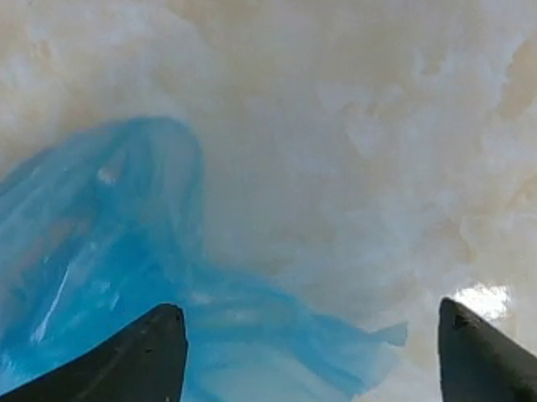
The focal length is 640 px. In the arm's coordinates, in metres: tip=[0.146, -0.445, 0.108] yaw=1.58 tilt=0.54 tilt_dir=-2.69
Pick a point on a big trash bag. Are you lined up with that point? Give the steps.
Big trash bag: at (86, 240)
Spot straight below the gripper: (375, 196)
Gap right in the picture ~ -0.120 m
Gap up in the picture ~ -0.027 m
Picture right, in the arm's axes = (cos(yaw), sin(yaw)) = (cos(1.58), sin(1.58)) = (-0.009, 1.000)
Picture up, in the arm's axes = (-sin(yaw), cos(yaw)) = (-1.000, -0.009)
Move = gap right * picture right + gap up * picture up = -0.120 * (-0.009, 1.000) + (-0.027) * (-1.000, -0.009) = (0.028, -0.120) m
New position = tip + move = (0.146, -0.445) + (0.028, -0.120) = (0.174, -0.565) m
Length of the move = sqrt(0.028**2 + (-0.120)**2) = 0.123 m
Lined up (within 0.02 m)? 0.123 >= 0.02, so no
